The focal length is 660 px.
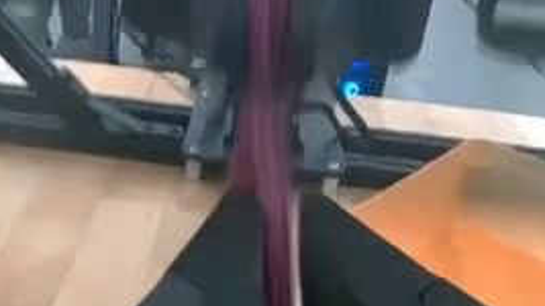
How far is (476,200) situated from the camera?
499 millimetres

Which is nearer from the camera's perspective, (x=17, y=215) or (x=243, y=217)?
(x=243, y=217)

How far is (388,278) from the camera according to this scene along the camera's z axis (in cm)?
7.7

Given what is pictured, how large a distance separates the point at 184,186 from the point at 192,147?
3.0 centimetres

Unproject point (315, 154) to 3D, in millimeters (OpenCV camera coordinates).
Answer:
(33, 0, 530)

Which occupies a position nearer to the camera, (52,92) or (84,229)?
(84,229)

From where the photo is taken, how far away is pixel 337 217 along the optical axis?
95 millimetres

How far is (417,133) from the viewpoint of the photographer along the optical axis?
0.598 metres

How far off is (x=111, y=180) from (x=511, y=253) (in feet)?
0.964

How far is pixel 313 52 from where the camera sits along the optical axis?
10.4 centimetres

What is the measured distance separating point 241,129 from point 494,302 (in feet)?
1.247

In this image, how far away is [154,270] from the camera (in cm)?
41.5

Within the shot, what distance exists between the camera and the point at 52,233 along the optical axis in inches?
16.97

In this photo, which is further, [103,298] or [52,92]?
[52,92]

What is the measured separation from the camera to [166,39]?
0.165 m

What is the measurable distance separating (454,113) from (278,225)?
2.069ft

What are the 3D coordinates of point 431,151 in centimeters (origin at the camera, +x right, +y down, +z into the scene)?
(13.6, -0.2, 58.1)

